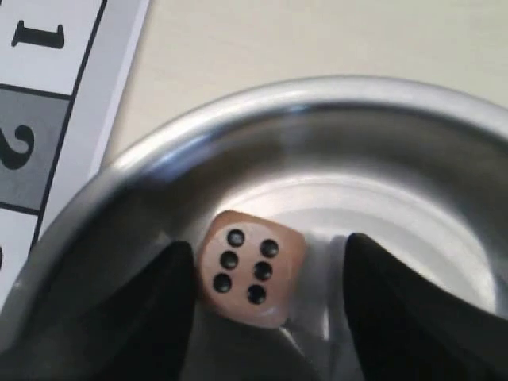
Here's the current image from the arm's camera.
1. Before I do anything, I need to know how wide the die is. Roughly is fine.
approx. 3 centimetres
